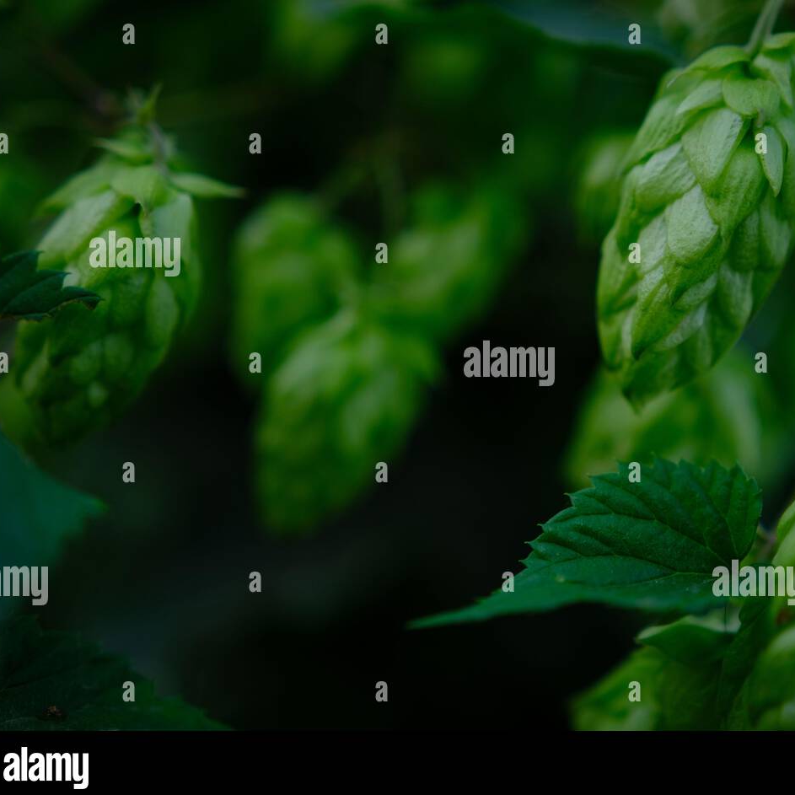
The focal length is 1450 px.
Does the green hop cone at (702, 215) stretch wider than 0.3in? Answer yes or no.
yes
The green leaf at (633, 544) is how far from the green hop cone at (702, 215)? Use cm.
roughly 3.8cm
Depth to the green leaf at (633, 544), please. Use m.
roughly 0.165m
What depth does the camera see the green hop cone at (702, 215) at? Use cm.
roughly 16.2cm
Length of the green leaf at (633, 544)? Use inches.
roughly 1.6in
